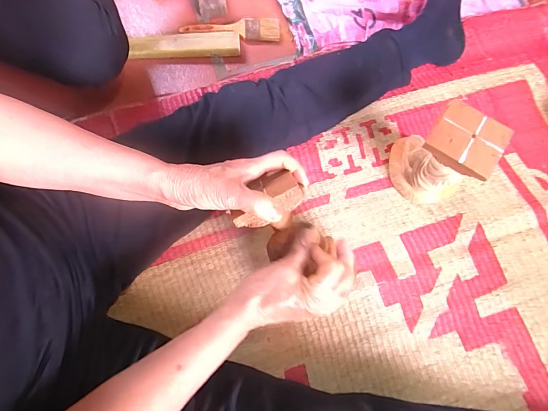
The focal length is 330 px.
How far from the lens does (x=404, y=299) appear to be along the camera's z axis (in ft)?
1.60

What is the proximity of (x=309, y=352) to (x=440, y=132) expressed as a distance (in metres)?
0.33

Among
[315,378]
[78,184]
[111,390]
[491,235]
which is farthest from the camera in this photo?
[491,235]

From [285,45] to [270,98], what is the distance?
8.10 inches

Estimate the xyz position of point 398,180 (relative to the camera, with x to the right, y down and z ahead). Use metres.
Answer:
(0.194, -0.040, 0.520)

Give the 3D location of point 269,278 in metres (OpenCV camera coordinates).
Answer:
(-0.004, 0.071, 0.324)

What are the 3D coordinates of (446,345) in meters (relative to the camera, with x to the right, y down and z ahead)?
(0.242, 0.197, 0.470)

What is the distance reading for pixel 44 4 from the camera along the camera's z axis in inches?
18.06

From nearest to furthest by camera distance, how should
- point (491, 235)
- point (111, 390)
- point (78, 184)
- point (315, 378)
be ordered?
1. point (111, 390)
2. point (78, 184)
3. point (315, 378)
4. point (491, 235)

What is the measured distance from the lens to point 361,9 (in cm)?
61.2

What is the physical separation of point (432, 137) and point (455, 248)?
0.710ft

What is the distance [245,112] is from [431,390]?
453 mm

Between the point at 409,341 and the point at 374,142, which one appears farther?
the point at 374,142

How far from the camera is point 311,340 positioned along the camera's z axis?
471mm

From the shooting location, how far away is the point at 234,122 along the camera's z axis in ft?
1.48

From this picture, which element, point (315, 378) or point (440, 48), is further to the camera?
point (440, 48)

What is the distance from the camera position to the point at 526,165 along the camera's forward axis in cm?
54.5

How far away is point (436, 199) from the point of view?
517 millimetres

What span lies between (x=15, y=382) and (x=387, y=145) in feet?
1.77

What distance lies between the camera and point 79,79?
0.49 metres

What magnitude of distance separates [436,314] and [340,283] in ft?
0.75

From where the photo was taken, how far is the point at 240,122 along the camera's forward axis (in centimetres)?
45.2
